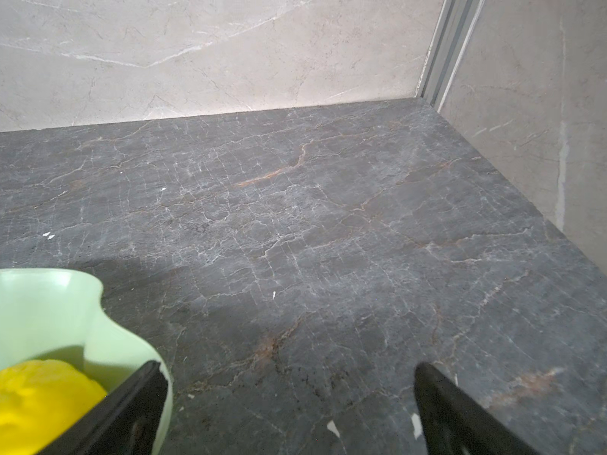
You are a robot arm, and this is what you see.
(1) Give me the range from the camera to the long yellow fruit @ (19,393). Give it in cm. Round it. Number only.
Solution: 11
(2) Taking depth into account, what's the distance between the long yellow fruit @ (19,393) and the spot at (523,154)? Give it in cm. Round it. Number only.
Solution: 43
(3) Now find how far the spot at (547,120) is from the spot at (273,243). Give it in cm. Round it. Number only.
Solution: 30
